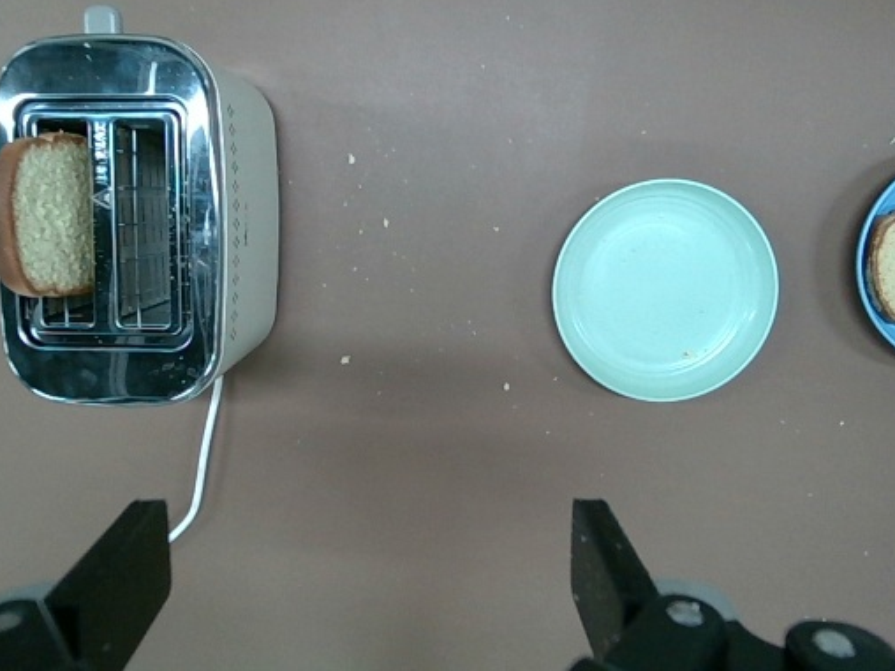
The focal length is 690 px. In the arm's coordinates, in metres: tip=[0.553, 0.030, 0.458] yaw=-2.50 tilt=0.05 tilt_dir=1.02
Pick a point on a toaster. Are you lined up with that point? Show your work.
Toaster: pixel (182, 302)
Where the gripper would land: (429, 270)
Offset right in the image ≈ -0.156 m
Offset up in the image ≈ 0.005 m (as if seen from straight overhead; perspective puts the point's pixel below the landing spot)
Image right, in the arm's axes = (cos(yaw), sin(yaw)) = (cos(-2.50), sin(-2.50)) = (-0.801, -0.598)
Image up, in the arm's axes = (-sin(yaw), cos(yaw)) = (0.598, -0.801)
Move = offset right * image right + offset up * image up = -0.156 * (-0.801, -0.598) + 0.005 * (0.598, -0.801) = (0.128, 0.089) m
Target = tip + move = (0.553, 0.030) + (0.128, 0.089) = (0.681, 0.119) m
Length of the move = sqrt(0.128^2 + 0.089^2) = 0.156 m
Lined up (within 0.02 m)? 0.156 >= 0.02, so no
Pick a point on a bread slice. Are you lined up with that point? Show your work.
Bread slice: pixel (41, 178)
Where the gripper would land: (429, 270)
Offset right in the image ≈ -0.233 m
Offset up in the image ≈ 0.087 m
Image right, in the arm's axes = (cos(yaw), sin(yaw)) = (cos(-2.50), sin(-2.50)) = (-0.801, -0.598)
Image up, in the arm's axes = (-sin(yaw), cos(yaw)) = (0.598, -0.801)
Move = offset right * image right + offset up * image up = -0.233 * (-0.801, -0.598) + 0.087 * (0.598, -0.801) = (0.239, 0.070) m
Target = tip + move = (0.553, 0.030) + (0.239, 0.070) = (0.792, 0.100) m
Length of the move = sqrt(0.239^2 + 0.070^2) = 0.249 m
Lined up (within 0.02 m)? 0.249 >= 0.02, so no
